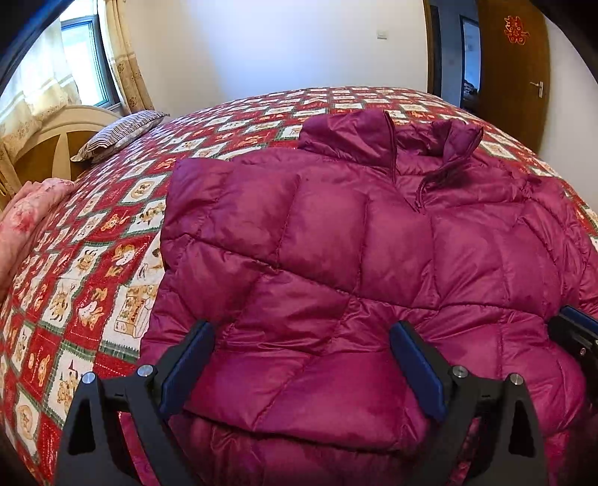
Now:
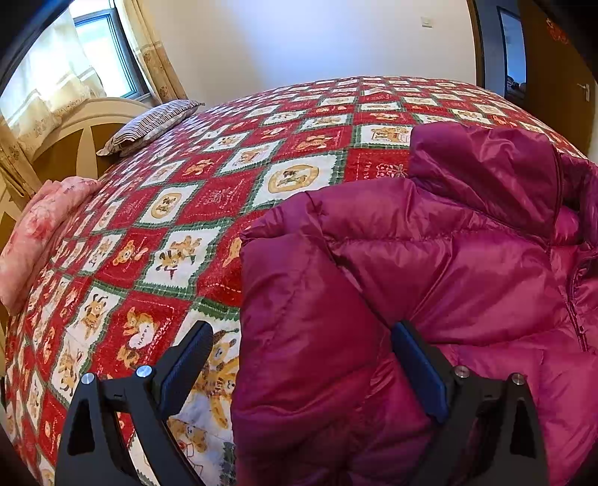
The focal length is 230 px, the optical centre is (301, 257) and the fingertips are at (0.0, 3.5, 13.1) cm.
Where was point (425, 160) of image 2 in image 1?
[303, 136]
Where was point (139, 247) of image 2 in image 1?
[122, 216]
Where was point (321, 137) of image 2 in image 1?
[256, 137]
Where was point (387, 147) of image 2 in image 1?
[297, 138]
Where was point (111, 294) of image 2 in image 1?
[100, 247]
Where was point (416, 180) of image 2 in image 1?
[298, 149]
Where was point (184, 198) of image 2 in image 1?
[156, 183]
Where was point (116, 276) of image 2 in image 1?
[104, 236]
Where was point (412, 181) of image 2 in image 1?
[296, 149]
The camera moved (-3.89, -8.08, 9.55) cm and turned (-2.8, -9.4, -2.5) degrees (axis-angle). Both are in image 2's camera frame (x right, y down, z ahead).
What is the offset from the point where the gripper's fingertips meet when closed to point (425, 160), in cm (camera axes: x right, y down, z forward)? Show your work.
In image 1: (303, 136)
Lens distortion: too large to triangulate
Depth by eye ~ 13.3 cm
Right of the camera ~ 8.6 cm
Down from the camera ~ -6.7 cm
Offset = (right, down, depth) - fingertips = (8.6, -6.7, 13.3) - (0.0, 3.5, 13.1) = (8.6, -10.2, 0.2) cm
Between the fingers? no
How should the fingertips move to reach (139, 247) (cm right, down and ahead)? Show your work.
In image 1: (122, 216)
Lens distortion: too large to triangulate
Depth by eye ~ 22.8 cm
Right of the camera ~ -19.6 cm
Down from the camera ~ -1.2 cm
Offset = (right, down, depth) - fingertips = (-19.6, -1.2, 22.8) - (0.0, 3.5, 13.1) = (-19.6, -4.7, 9.7) cm
Between the fingers? no
